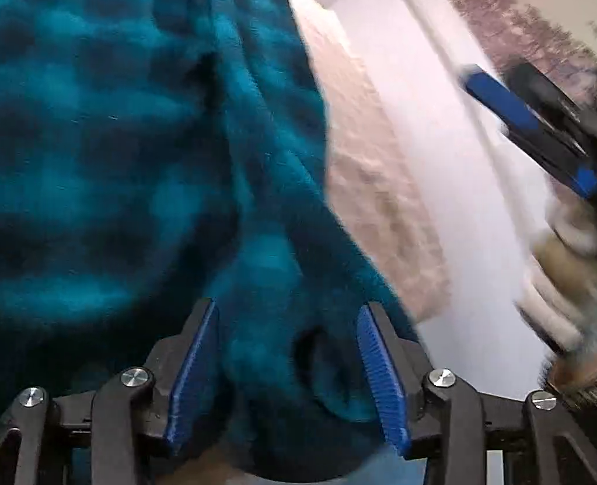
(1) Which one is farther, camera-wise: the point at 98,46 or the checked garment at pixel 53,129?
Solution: The point at 98,46.
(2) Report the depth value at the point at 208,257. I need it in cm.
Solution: About 18.1 centimeters.
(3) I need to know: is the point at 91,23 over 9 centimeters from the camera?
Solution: Yes.
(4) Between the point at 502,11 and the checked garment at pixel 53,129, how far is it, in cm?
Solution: About 128.7 centimeters.
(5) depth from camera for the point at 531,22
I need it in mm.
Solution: About 815 millimeters.
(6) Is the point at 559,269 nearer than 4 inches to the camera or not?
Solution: No.
